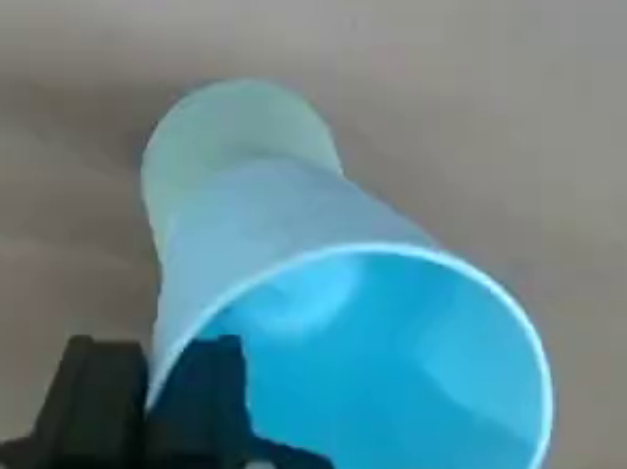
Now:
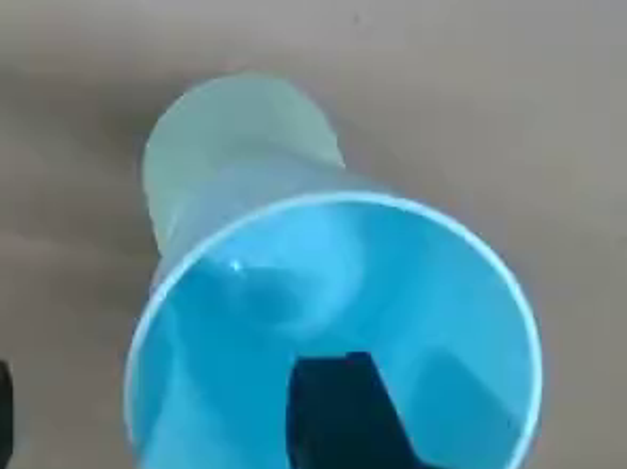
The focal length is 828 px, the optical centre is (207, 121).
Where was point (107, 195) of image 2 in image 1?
[106, 199]
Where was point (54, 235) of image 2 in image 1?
[53, 239]
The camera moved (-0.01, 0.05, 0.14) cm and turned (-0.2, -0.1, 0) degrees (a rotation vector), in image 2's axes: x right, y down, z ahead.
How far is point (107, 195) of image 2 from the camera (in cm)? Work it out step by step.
Match in image 1: (106, 199)
Lens distortion: small
Corrected for the turn = (106, 199) rotated by (0.2, 0.1, 0) degrees = (107, 196)
Disparity in y = 196 - 195 = 1 px, too small to triangulate
Depth ≈ 30.9 cm
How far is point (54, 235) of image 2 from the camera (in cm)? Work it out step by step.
Match in image 1: (53, 239)
Lens distortion: small
Corrected for the turn = (53, 239) rotated by (0.2, 0.1, 0) degrees = (55, 236)
Disparity in x = 55 - 54 = 1 px, too small to triangulate
Depth ≈ 31.2 cm
